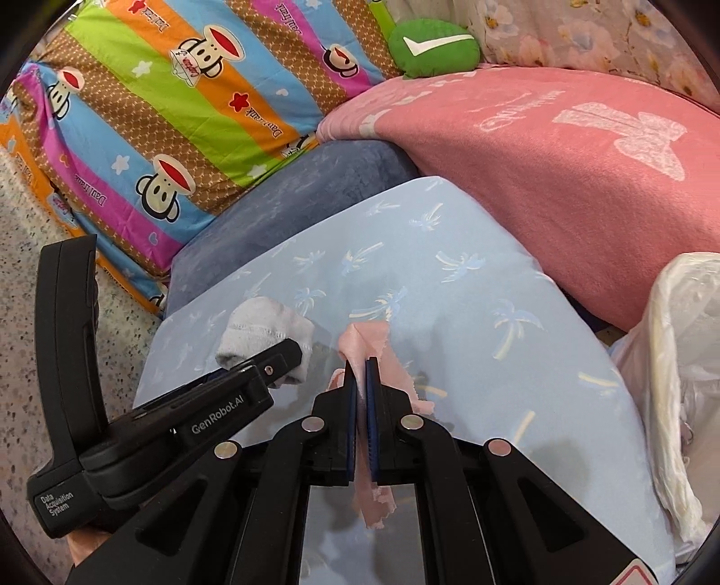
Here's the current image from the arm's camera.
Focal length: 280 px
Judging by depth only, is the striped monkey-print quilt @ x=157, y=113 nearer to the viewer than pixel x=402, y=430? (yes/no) No.
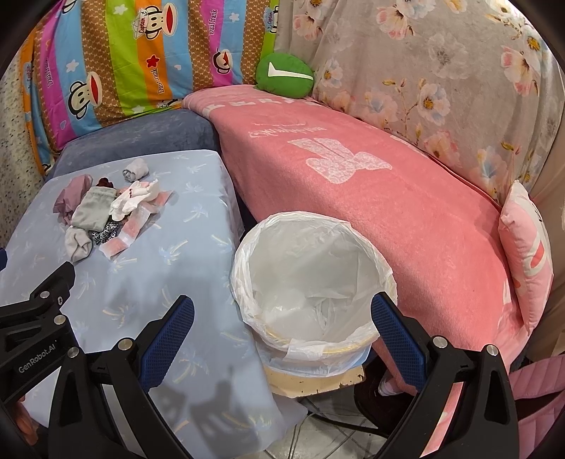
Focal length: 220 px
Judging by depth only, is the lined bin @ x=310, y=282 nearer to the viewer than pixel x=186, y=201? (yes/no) No.
